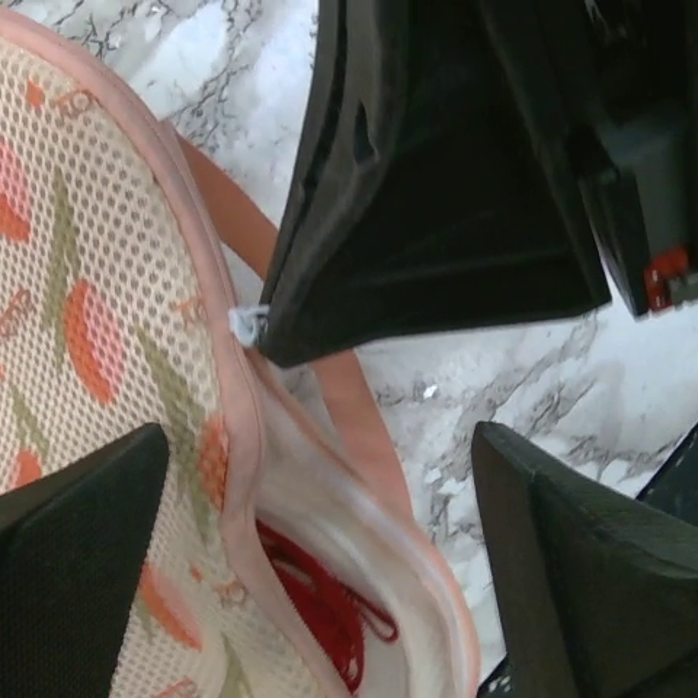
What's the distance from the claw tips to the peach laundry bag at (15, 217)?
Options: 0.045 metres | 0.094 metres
0.094 metres
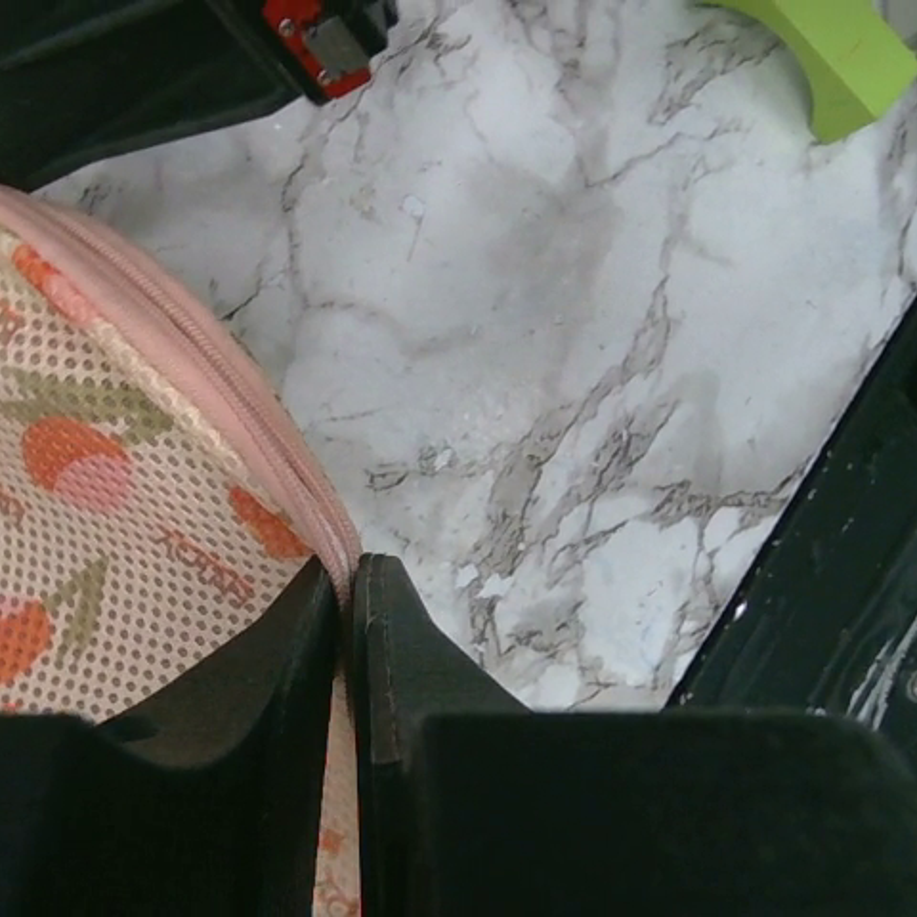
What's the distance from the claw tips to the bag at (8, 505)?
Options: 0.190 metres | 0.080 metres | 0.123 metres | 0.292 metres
0.080 metres
